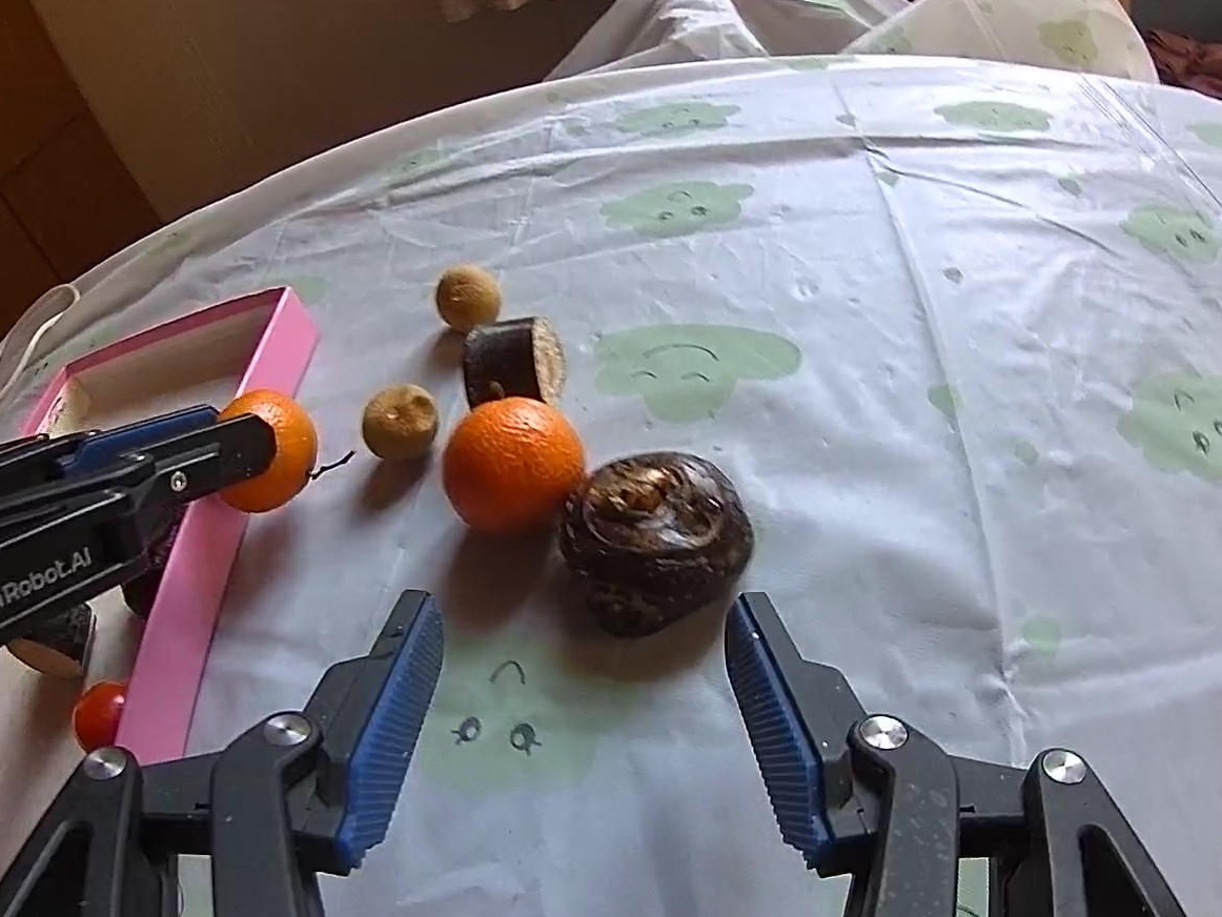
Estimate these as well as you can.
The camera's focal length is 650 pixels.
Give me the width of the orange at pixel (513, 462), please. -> 3.8 centimeters
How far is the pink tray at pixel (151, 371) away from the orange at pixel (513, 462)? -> 25.4 centimeters
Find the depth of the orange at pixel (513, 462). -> 16.3 centimeters
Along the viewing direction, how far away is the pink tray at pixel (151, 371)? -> 29.3 centimeters
